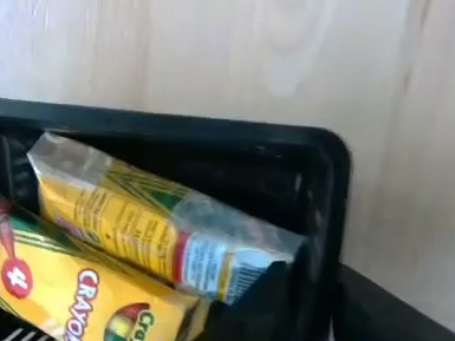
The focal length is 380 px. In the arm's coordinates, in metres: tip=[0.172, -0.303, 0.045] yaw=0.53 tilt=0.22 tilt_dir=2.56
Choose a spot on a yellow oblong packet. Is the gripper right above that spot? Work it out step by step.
Yellow oblong packet: at (52, 281)
Where the gripper would land: (304, 282)
Gap right in the picture ≈ -0.085 m
Gap up in the picture ≈ -0.006 m
Picture right, in the arm's axes = (cos(yaw), sin(yaw)) = (cos(0.53), sin(0.53)) = (0.863, 0.506)
Picture up, in the arm's axes = (-sin(yaw), cos(yaw)) = (-0.506, 0.863)
Move = gap right · picture right + gap up · picture up = -0.085 · (0.863, 0.506) + (-0.006) · (-0.506, 0.863) = (-0.070, -0.048) m
New position = tip + move = (0.172, -0.303) + (-0.070, -0.048) = (0.102, -0.351) m
Distance to move = √((-0.070)² + (-0.048)²) = 0.085 m
Lined up (within 0.02 m)? 0.085 ≥ 0.02, so no
